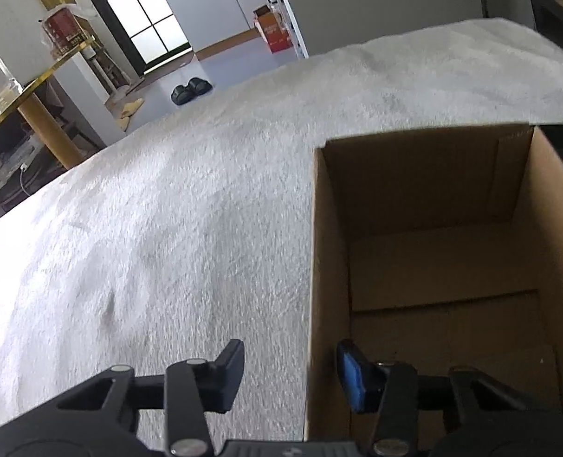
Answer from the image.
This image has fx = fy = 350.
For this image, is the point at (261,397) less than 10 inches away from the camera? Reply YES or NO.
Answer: YES
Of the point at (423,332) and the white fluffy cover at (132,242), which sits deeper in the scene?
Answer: The white fluffy cover at (132,242)
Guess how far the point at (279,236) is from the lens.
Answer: Around 11.9 inches
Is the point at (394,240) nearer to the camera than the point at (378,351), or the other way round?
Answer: The point at (378,351)
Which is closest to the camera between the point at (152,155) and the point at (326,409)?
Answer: The point at (326,409)
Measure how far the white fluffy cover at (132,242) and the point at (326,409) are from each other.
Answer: Around 13.0 inches
